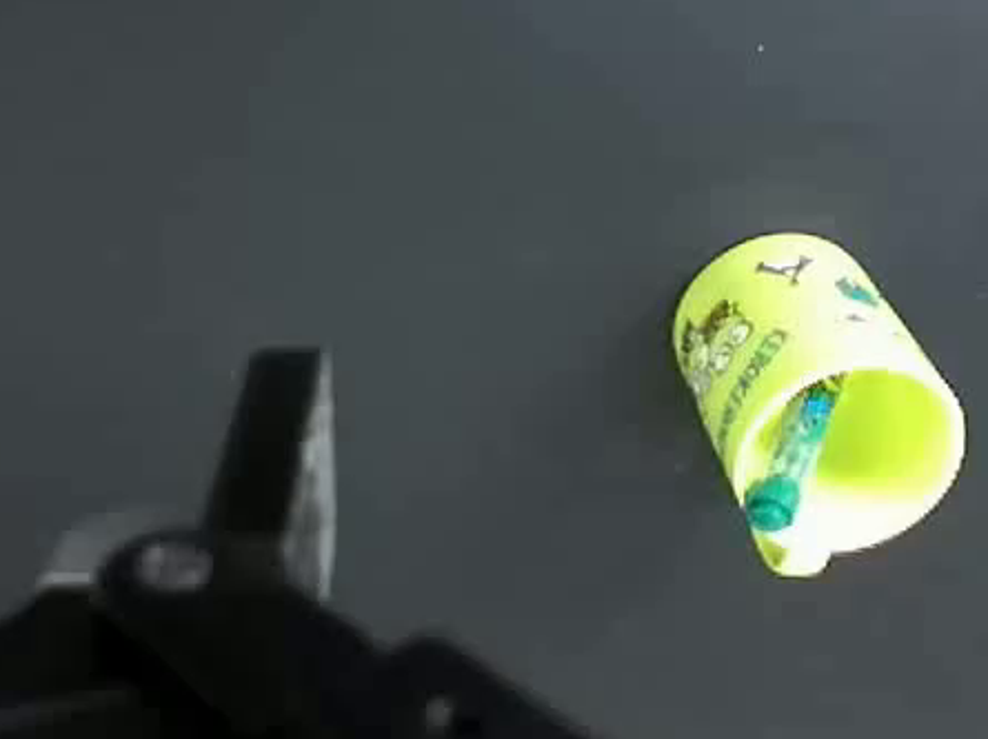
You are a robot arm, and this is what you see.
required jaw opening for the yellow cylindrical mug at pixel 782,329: 8.0 centimetres.
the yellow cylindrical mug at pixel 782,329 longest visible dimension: 12.5 centimetres.
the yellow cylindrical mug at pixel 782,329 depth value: 59.6 centimetres.
